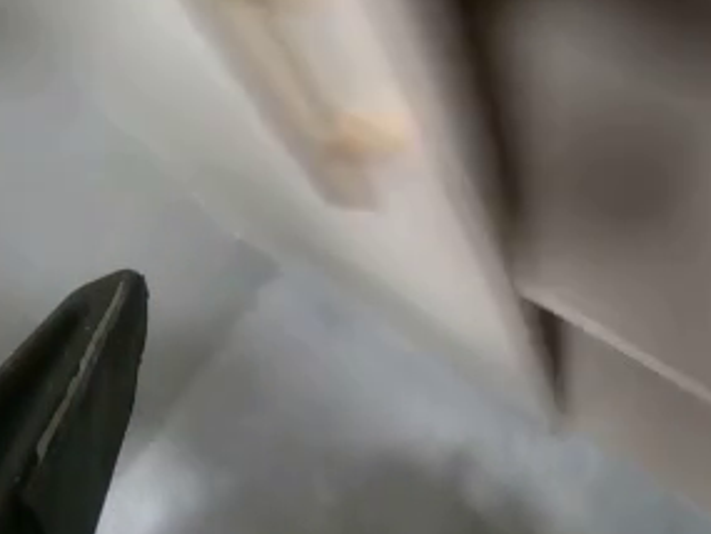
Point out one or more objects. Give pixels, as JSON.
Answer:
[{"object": "shelf", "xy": [679, 373]}, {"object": "handle", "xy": [293, 58]}]

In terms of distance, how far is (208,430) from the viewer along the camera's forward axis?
1.054 meters

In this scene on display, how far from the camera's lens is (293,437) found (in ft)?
3.391

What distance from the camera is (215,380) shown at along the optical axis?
3.424 feet

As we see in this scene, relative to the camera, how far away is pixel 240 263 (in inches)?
39.05

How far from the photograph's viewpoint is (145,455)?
1.047 metres

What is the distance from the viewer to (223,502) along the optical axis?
3.380 ft

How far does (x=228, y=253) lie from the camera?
973 millimetres

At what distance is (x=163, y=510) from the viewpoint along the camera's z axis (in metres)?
1.049
